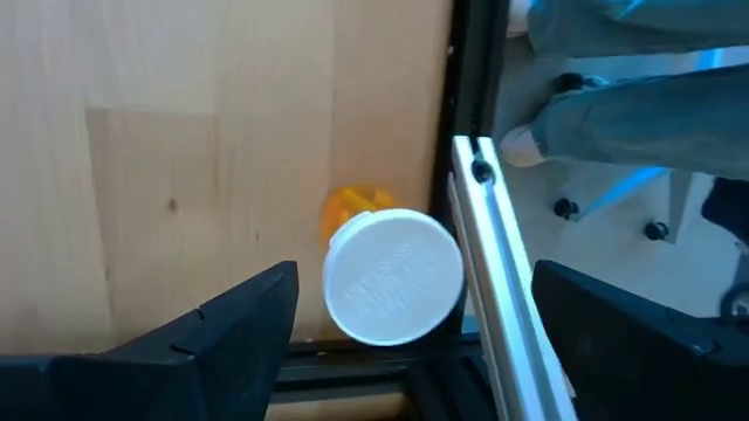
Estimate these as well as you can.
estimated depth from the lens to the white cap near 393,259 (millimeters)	115
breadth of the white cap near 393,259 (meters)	0.044
